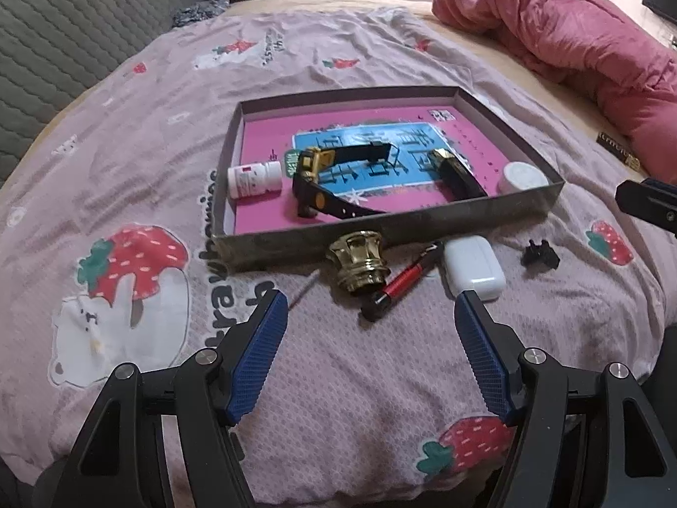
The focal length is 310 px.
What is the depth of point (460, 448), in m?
0.14
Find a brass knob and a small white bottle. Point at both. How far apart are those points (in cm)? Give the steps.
Brass knob: pixel (355, 254), depth ≈ 20.0 cm
Small white bottle: pixel (248, 180), depth ≈ 23.8 cm
Difference in the image plane ≈ 10.7 cm
Depth difference = 23.8 - 20.0 = 3.8 cm
Straight-line distance = √(difference in the image plane² + depth difference²) = √(10.7² + 3.8²) = 11.4 cm
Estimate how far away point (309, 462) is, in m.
0.13
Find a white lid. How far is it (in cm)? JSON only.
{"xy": [520, 176], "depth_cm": 27.2}
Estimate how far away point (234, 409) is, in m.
0.06
